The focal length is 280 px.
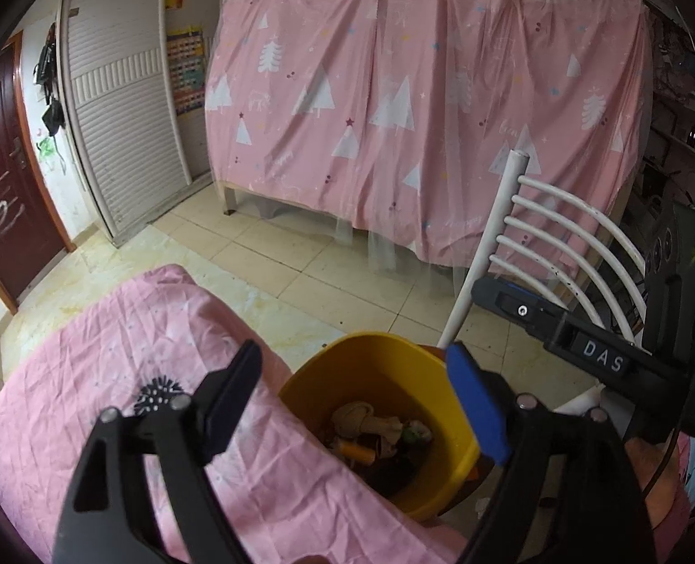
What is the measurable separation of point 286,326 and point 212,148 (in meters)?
1.116

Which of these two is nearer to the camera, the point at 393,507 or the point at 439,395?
the point at 393,507

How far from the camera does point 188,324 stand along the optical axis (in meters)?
0.212

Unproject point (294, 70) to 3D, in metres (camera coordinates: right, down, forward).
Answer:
(-0.236, -0.915, 0.945)

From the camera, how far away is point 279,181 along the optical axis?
1283 millimetres

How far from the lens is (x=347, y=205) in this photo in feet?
3.826

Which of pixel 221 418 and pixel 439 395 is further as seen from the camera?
pixel 439 395

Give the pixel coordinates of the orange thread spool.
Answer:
(357, 451)

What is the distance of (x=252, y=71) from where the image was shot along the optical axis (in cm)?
100.1

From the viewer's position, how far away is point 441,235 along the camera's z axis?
1.044 meters

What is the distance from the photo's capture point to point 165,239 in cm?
151.8

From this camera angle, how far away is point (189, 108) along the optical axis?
1.541m

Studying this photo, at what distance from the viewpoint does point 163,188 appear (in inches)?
64.83

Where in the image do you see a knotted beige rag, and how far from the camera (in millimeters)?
(365,420), 411 millimeters

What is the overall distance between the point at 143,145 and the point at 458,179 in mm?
1912

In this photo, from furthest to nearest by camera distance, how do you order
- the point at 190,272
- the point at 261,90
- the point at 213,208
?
the point at 213,208, the point at 190,272, the point at 261,90

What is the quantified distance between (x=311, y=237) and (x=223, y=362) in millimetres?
1361

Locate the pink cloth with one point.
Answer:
(100, 348)

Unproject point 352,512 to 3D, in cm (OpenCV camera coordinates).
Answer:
(0.2, 14.2, 12.8)

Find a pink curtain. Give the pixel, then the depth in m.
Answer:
[418, 103], 0.835 m

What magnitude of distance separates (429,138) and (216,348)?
95.5cm

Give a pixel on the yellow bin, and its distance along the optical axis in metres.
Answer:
[449, 457], 0.317 metres
